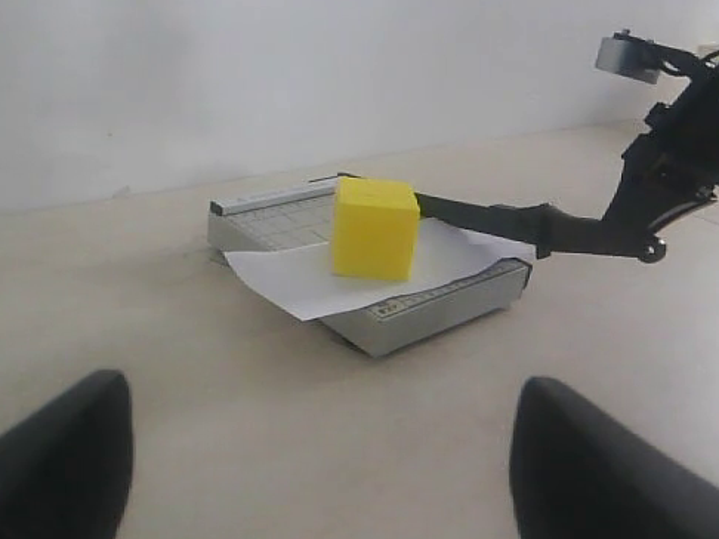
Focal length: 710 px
[request] Is the paper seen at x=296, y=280 to your left, gripper-wise? Write 1 for yes and 0 for no.
[reply] 1
[request] What is the distance that the fingertips are from the yellow cube (cm)? Digits only.
[reply] 41.5
[request] how much further forward from the fingertips to the paper
(Unit: cm) Digits only.
[reply] 39.4
